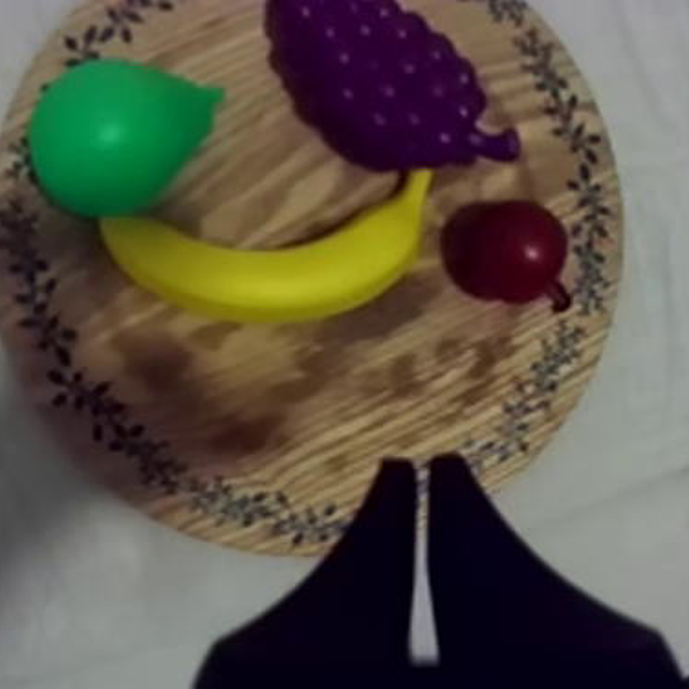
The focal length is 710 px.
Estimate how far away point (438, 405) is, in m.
0.360
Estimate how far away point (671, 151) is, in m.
0.404
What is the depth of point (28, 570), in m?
0.310
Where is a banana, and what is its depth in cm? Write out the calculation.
Pixel: (286, 286)
Endpoints: (135, 280), (419, 237)
Span in pixels = sqrt((419 - 135)^2 + (280 - 237)^2) = 287 px
Actual span: about 13.1 cm
Distance from the camera = focal length * actual span / span in pixels = 710 * 13.1 / 287 = 32.4 cm
